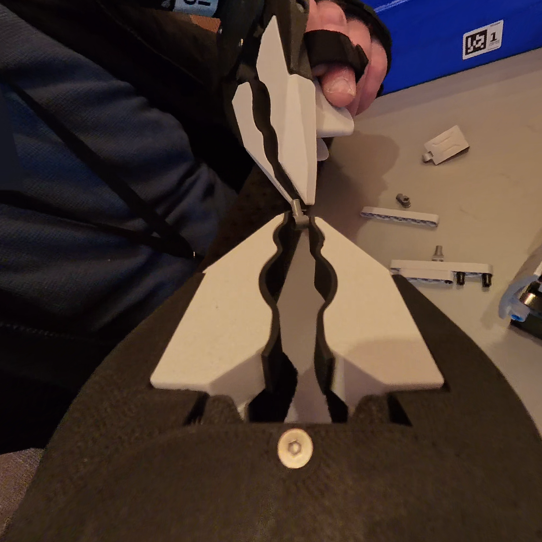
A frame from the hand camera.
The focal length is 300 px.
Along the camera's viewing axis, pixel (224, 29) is 19.2 cm out.
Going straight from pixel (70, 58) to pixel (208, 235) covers 19.2 cm.
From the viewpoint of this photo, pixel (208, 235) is 34.4 cm away.
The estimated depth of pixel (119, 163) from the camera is 27.6 cm.
